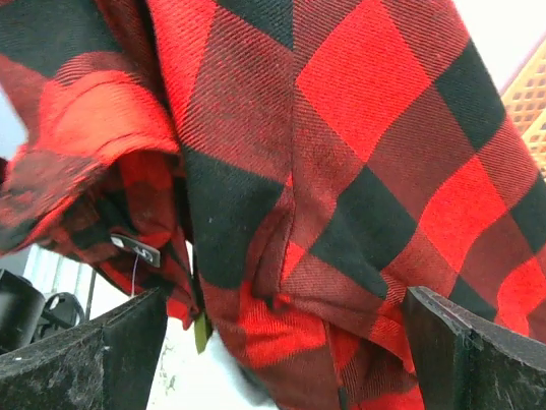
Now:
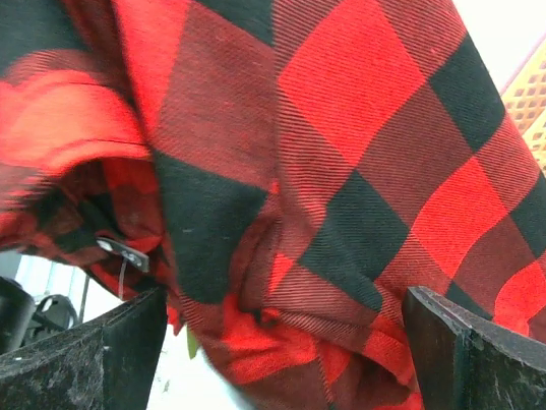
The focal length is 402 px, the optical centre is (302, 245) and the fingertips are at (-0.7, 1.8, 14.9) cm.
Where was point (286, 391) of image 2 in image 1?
[298, 375]
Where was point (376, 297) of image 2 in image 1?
[382, 285]
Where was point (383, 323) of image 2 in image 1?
[389, 309]
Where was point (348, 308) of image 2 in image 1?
[356, 295]
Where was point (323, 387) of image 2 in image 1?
[333, 372]
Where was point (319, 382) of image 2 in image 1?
[329, 367]
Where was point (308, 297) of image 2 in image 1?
[319, 285]
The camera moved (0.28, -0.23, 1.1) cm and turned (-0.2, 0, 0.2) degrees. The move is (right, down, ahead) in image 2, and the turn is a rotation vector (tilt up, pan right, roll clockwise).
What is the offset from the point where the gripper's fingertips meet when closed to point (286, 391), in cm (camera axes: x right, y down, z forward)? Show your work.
In image 1: (298, 375)
Lens distortion: small
Without the rotation = (298, 375) rotated by (0.2, 0, -0.2) degrees = (298, 373)
Disparity in y = 373 - 391 = -18 px
Pixels from centre = 373 - 245 = 128 px
Depth = (focal length * move down - pixels from centre * move ahead) / disparity = (402 * (-0.23) - 128 * 1.1) / (-18) = (-92.46 - 140.8) / (-18) = -233.26 / (-18) = 13.0 cm
Right of the camera = (x - centre x) * depth / focal length = (286 - 302) * 13.0 / 402 = -0.5 cm
Down from the camera = (y - centre y) * depth / focal length = (391 - 245) * 13.0 / 402 = 4.7 cm
Offset = (right, down, depth) - fingertips = (-0.5, 4.7, 13.0) - (-0.7, 1.8, 14.9) = (0.2, 2.9, -1.9) cm
If I closed now, would that point be between the fingertips? maybe
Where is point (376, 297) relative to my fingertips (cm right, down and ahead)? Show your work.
In image 1: (382, 285)
Lens distortion: small, but the shift is too small to rely on once the turn is undone
Depth by eye ≈ 13.9 cm
Right of the camera = (x - centre x) * depth / focal length = (376 - 302) * 13.9 / 402 = 2.6 cm
Down from the camera = (y - centre y) * depth / focal length = (297 - 245) * 13.9 / 402 = 1.8 cm
Offset = (right, down, depth) - fingertips = (2.6, 1.8, 13.9) - (-0.7, 1.8, 14.9) = (3.3, 0.0, -1.0) cm
If I closed now, would that point be between the fingertips? maybe
